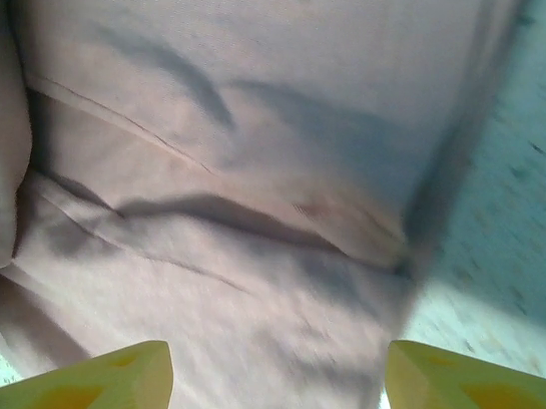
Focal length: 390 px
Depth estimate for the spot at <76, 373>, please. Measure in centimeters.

7.3 centimeters

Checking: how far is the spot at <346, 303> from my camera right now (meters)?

0.127 meters

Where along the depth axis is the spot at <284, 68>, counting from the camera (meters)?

0.136 meters

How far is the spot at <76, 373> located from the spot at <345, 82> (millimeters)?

107 millimeters

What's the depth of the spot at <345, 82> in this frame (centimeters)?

12.6 centimeters

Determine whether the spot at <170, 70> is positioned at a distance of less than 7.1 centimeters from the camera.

No

